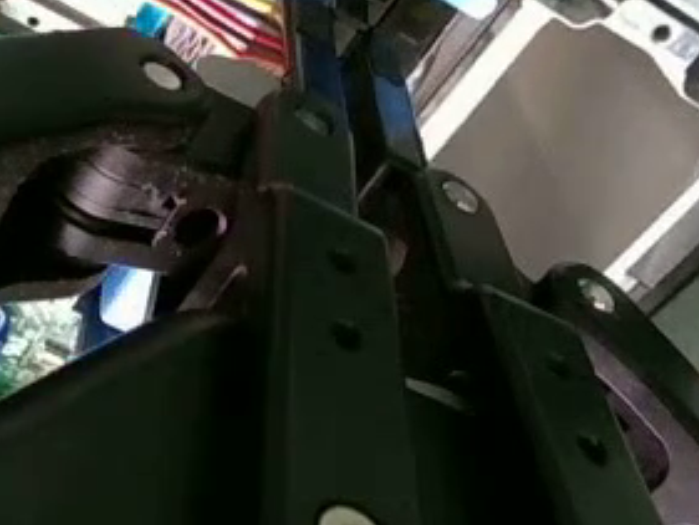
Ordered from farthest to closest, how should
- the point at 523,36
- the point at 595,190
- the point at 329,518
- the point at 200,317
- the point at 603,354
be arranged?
the point at 595,190
the point at 523,36
the point at 603,354
the point at 200,317
the point at 329,518

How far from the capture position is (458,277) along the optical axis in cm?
11.4

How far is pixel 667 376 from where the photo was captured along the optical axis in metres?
0.12

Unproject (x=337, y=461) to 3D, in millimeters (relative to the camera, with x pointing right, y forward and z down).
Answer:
(-1, 73, 14)

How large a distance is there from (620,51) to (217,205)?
0.16 meters

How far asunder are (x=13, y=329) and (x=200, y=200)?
0.29 metres

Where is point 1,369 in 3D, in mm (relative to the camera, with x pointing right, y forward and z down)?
(-141, 395, 43)

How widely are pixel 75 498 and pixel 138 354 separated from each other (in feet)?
0.05

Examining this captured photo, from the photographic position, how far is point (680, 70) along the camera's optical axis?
0.17m

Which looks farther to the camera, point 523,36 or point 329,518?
point 523,36

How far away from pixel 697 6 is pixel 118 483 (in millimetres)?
119

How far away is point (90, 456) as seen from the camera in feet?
0.24

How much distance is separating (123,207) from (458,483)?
0.153 ft

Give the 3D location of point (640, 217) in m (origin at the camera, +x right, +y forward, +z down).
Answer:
(0.053, 0.185, -0.009)

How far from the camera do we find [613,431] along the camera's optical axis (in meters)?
0.09

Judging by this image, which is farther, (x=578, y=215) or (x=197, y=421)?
(x=578, y=215)

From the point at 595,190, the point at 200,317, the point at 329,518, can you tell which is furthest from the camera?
the point at 595,190

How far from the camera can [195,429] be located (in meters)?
0.08

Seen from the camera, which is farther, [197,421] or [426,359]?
[426,359]

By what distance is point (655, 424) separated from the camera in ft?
0.37

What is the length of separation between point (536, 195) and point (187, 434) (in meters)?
0.19

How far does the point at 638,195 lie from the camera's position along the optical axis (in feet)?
0.69

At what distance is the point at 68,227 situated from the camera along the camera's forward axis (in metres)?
0.11
